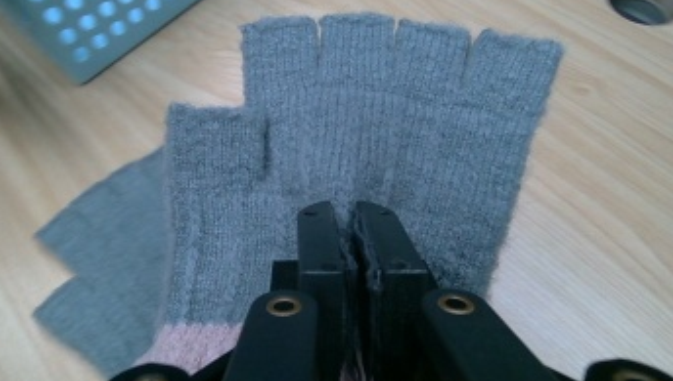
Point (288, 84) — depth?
About 122 mm
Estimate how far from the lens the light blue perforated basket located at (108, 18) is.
About 265 mm
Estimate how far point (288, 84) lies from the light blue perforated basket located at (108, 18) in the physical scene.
About 211 mm
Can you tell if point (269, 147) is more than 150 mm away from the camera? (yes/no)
No
